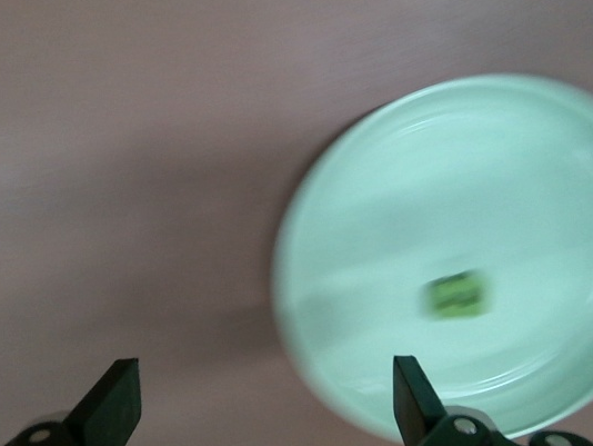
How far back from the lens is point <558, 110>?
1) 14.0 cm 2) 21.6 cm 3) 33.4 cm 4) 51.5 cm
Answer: 2) 21.6 cm
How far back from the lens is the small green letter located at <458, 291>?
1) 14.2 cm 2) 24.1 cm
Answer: 2) 24.1 cm
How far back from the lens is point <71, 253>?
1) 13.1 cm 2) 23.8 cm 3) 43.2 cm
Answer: 2) 23.8 cm
